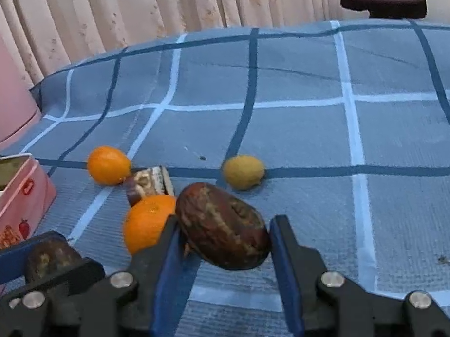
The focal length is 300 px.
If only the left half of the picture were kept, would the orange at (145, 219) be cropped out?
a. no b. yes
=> a
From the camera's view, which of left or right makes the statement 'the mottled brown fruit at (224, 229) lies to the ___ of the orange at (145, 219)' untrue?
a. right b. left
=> b
